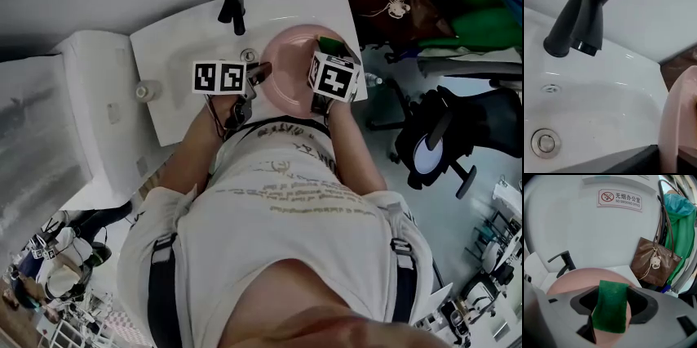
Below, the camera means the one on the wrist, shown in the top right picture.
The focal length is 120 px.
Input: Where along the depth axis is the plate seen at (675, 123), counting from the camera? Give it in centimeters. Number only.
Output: 8.7
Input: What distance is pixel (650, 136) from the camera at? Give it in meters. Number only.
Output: 0.389
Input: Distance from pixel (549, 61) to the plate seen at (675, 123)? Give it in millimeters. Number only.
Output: 216
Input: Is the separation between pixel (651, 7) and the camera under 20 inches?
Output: yes
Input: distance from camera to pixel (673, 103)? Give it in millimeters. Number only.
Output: 97
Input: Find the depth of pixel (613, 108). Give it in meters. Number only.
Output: 0.355
